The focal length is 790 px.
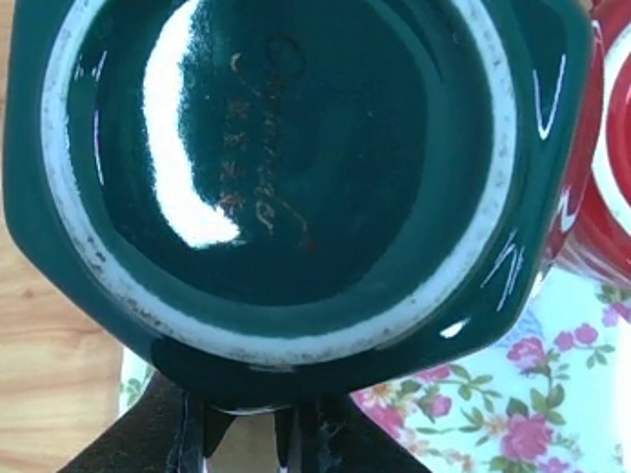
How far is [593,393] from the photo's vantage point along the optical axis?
0.27 metres

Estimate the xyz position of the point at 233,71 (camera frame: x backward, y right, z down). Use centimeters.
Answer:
(-8.8, -0.9, -1.8)

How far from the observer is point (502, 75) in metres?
0.08

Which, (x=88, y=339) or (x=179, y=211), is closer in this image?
(x=179, y=211)

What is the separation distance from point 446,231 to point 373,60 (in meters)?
0.02

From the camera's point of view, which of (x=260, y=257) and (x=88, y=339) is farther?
(x=88, y=339)

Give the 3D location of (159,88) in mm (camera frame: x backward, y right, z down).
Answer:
(-88, -18, -17)

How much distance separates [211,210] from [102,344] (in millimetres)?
212

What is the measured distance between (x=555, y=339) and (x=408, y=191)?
203 millimetres

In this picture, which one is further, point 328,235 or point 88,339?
point 88,339

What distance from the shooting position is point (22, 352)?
287 mm

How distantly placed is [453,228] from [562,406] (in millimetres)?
210

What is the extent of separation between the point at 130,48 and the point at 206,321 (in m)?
0.03

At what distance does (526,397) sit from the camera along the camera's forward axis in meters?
0.28

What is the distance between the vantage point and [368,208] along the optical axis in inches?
3.47

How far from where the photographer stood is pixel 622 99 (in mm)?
183

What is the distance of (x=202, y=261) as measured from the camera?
0.09 m

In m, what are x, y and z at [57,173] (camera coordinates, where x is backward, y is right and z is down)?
(-0.086, -0.029, -0.007)

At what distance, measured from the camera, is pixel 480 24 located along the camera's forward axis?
0.275 feet

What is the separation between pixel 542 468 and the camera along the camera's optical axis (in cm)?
27.7
